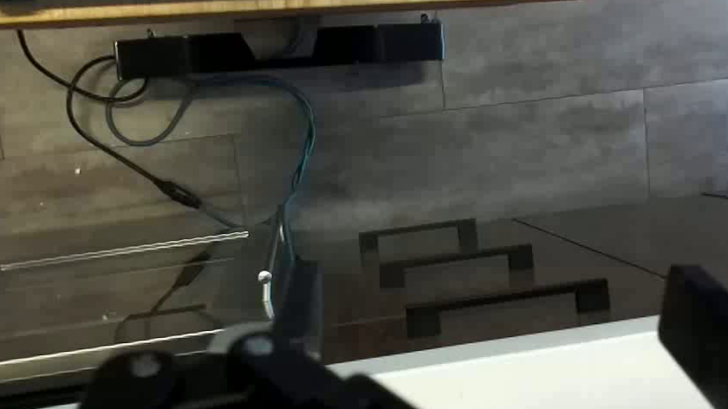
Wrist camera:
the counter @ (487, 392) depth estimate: 0.54 m
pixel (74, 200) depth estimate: 1.31 m
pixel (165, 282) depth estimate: 0.89 m
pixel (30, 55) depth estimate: 1.26 m
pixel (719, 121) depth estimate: 1.41 m
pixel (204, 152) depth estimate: 1.32 m
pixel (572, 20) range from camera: 1.36 m
